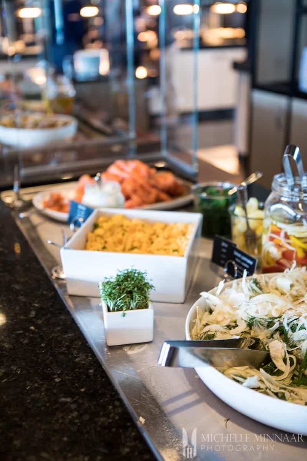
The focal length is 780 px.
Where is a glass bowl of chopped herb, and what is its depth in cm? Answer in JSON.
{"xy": [215, 206], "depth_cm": 164.8}
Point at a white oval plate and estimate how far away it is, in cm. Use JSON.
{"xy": [71, 193], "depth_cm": 189.8}
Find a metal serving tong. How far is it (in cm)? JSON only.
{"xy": [213, 353], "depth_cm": 115.7}
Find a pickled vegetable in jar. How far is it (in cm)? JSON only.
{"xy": [253, 223], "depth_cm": 154.4}
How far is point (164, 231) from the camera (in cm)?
154.5
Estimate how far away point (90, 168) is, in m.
2.193
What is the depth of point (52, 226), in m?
1.762
